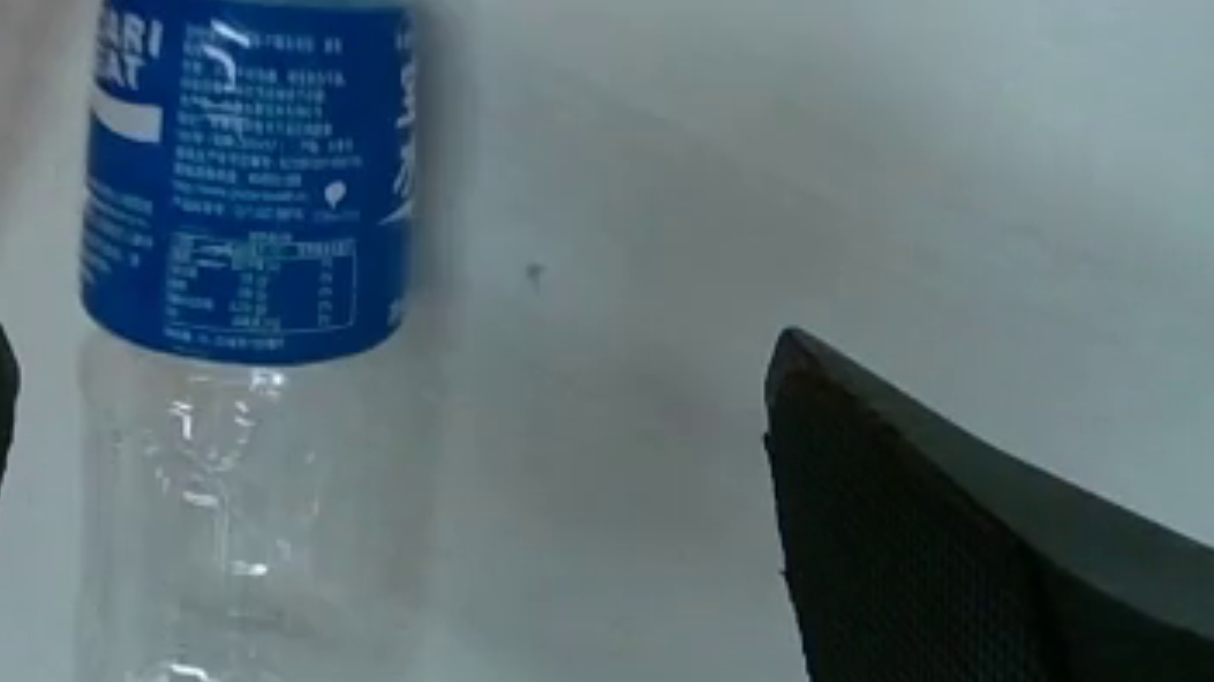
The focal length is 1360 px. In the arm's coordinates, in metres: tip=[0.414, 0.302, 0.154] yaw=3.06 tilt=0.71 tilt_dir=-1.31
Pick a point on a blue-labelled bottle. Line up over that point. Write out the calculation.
Blue-labelled bottle: pixel (247, 292)
Going straight down, the gripper lands at: (610, 134)
Gap right in the image ~ -0.057 m
Gap up in the image ~ -0.023 m
Image right, in the arm's axes = (cos(yaw), sin(yaw)) = (cos(3.06), sin(3.06)) = (-0.997, 0.082)
Image up, in the arm's axes = (-sin(yaw), cos(yaw)) = (-0.082, -0.997)
Move = gap right * image right + gap up * image up = -0.057 * (-0.997, 0.082) + (-0.023) * (-0.082, -0.997) = (0.059, 0.018) m
Goal = tip + move = (0.414, 0.302) + (0.059, 0.018) = (0.473, 0.320) m
Distance to move = sqrt(0.059**2 + 0.018**2) = 0.062 m
Lined up to begin with (within 0.02 m)? 0.062 >= 0.02, so no
